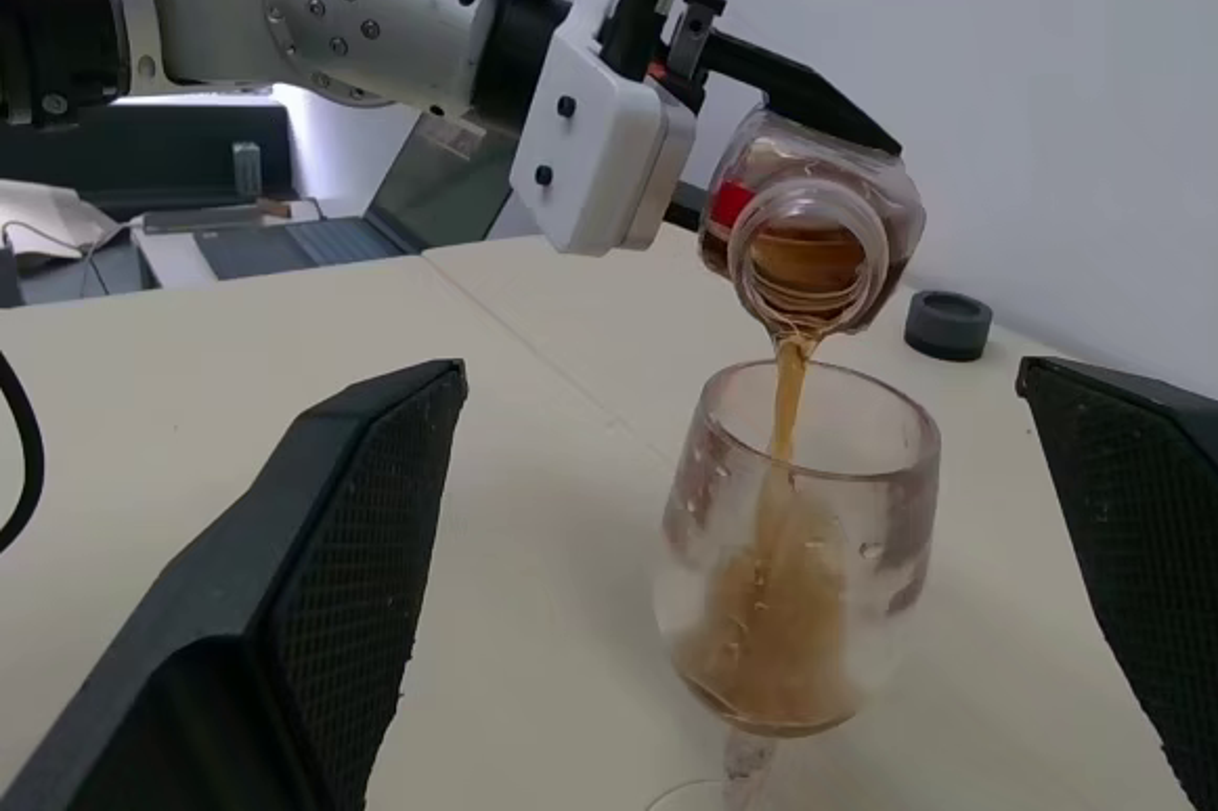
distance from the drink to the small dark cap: 412 mm
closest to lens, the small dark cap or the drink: The drink
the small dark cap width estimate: 60 mm
